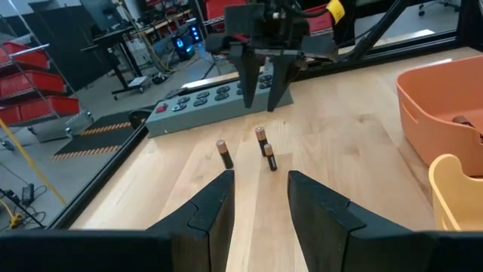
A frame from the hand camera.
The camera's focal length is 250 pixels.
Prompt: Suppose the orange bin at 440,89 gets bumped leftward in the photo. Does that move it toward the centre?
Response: yes

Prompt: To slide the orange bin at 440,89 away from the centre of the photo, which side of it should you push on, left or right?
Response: left

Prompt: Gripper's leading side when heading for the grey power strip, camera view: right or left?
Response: left

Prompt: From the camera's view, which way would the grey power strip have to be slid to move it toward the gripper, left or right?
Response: right

